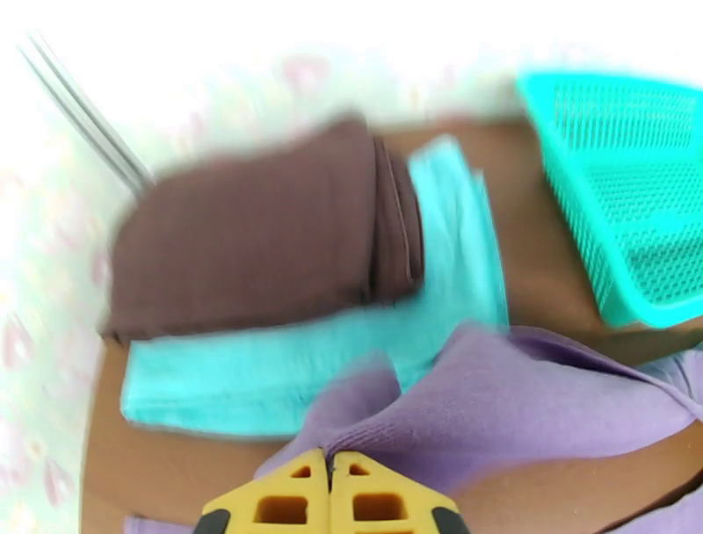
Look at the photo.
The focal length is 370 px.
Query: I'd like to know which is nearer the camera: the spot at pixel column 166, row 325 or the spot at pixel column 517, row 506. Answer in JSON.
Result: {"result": "spot at pixel column 517, row 506"}
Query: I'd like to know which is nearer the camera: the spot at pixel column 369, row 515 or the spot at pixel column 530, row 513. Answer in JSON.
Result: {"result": "spot at pixel column 369, row 515"}
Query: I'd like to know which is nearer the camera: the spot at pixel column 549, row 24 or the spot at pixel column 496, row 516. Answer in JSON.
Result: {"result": "spot at pixel column 496, row 516"}
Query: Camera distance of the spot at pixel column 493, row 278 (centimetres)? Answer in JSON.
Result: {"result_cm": 25.0}
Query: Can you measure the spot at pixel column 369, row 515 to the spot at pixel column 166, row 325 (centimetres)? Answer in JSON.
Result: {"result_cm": 29.1}
